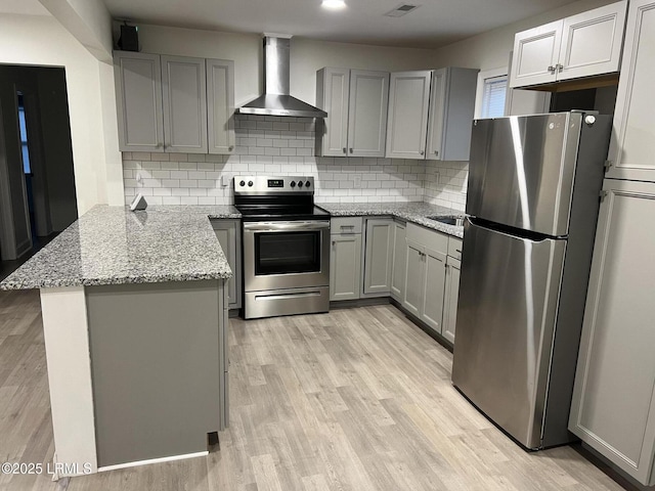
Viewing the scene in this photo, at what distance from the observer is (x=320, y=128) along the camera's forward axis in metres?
4.46

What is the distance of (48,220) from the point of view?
692cm

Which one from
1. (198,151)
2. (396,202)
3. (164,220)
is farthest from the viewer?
(396,202)

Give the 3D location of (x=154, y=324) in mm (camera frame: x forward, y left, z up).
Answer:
(2129, 784, -358)

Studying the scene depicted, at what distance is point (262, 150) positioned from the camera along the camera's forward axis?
4.52 m

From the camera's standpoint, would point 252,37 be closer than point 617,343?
No

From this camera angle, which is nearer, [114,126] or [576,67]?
[576,67]

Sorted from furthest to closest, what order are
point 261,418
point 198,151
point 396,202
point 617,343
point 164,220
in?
point 396,202 > point 198,151 > point 164,220 > point 261,418 > point 617,343

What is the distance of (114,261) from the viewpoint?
221cm

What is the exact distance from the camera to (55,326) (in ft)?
6.56

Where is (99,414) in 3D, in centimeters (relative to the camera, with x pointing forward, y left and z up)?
(214, 103, -77)

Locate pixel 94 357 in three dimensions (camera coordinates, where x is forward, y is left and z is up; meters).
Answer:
(2.08, 1.03, -0.50)

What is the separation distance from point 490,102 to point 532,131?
1.99 metres

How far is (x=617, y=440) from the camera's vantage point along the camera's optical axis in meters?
2.16

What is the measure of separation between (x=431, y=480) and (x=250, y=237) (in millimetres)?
2417

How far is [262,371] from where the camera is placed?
10.4 ft

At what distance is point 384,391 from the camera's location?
2982mm

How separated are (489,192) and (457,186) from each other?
6.38 ft

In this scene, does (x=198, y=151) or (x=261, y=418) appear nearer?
(x=261, y=418)

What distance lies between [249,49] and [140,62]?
3.27ft

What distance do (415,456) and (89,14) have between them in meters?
3.14

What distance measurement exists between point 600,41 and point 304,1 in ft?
6.26

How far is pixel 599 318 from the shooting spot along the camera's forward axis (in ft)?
7.36
